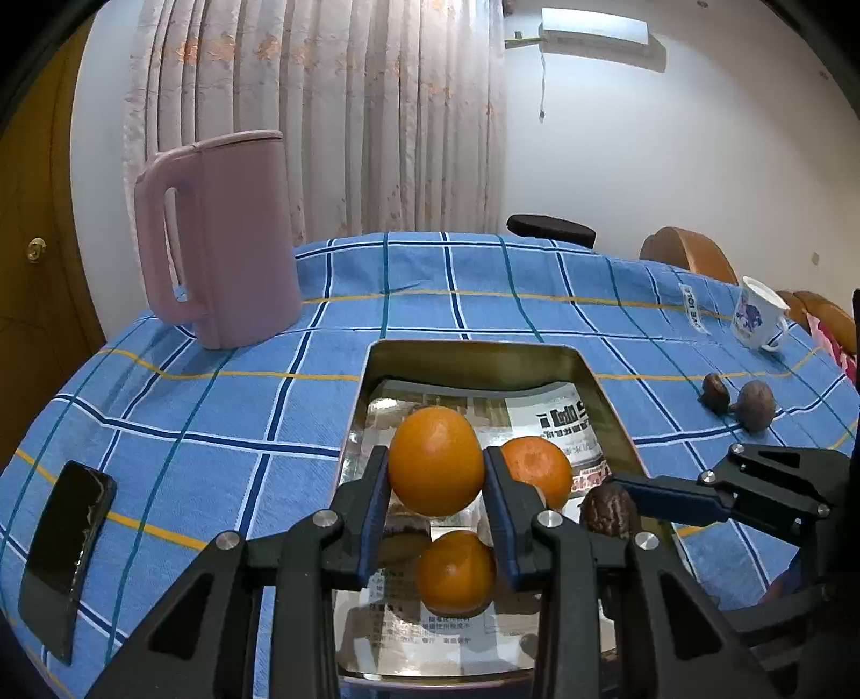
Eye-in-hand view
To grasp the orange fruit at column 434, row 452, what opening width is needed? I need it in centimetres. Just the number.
3.2
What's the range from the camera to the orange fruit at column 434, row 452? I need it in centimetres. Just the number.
10.3
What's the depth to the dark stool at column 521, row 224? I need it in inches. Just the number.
76.6
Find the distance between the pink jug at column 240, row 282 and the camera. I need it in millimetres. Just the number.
273
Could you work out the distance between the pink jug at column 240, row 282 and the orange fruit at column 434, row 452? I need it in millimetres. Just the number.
275
